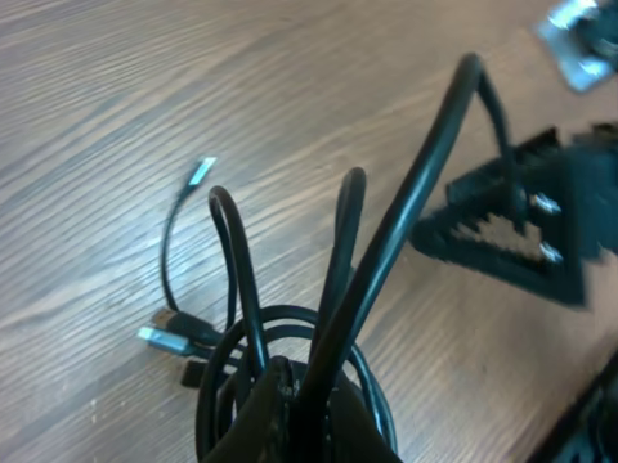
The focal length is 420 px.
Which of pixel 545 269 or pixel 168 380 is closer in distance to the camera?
pixel 545 269

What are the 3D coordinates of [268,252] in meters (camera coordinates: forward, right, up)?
(0.364, -0.035, -0.018)

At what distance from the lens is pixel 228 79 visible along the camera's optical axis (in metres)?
0.391

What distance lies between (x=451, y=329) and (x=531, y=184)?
25.8 cm

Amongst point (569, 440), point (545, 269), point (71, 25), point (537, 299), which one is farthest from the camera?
point (537, 299)

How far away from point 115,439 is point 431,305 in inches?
11.32

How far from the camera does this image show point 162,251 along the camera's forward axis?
0.337 meters

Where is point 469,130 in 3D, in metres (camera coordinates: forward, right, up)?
(0.466, 0.179, 0.113)

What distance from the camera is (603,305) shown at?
46.8cm

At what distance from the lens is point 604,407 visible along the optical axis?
0.394 metres

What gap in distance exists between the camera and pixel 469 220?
19.8cm

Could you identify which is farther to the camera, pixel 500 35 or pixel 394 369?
pixel 500 35

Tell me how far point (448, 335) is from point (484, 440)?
0.101 meters

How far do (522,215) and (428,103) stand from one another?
12.18 inches

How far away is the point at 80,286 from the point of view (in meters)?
0.314

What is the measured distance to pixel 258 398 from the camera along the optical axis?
72 mm

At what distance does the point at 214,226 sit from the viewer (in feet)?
1.163

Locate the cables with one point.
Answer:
[236, 278]
